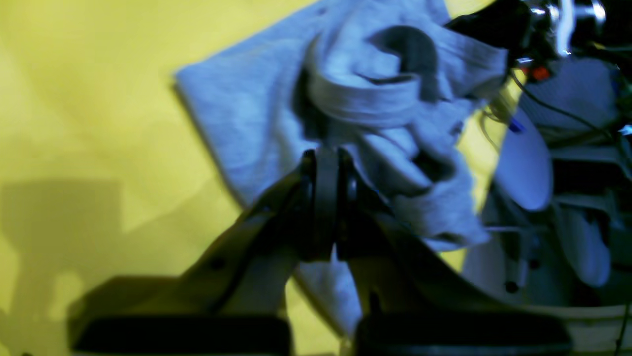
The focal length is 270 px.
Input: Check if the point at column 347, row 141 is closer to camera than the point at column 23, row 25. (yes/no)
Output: No.
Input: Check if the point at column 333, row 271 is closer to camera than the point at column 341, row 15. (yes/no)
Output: Yes.
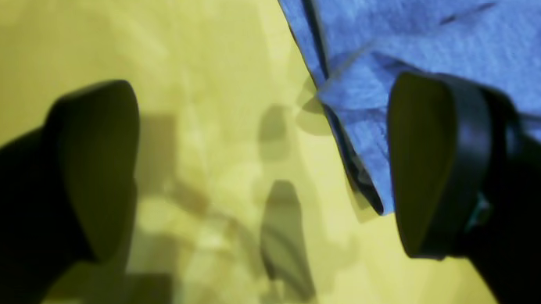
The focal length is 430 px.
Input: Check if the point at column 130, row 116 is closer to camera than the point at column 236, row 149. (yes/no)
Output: Yes.
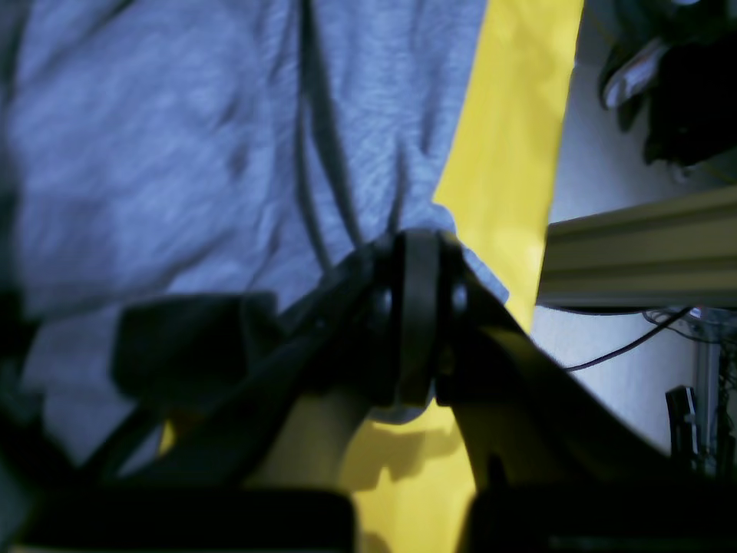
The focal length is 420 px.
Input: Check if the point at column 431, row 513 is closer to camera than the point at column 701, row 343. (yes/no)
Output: Yes.
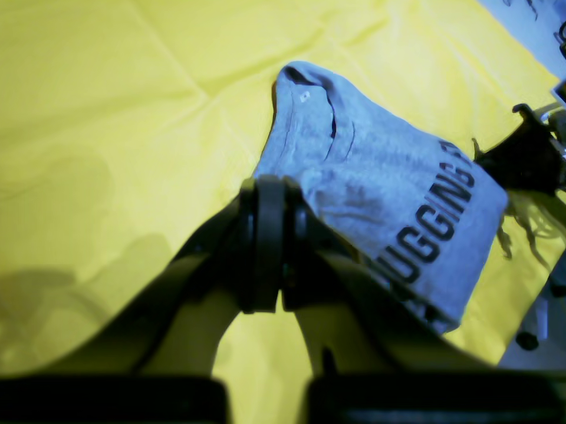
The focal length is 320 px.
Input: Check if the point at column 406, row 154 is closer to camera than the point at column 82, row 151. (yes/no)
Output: No.
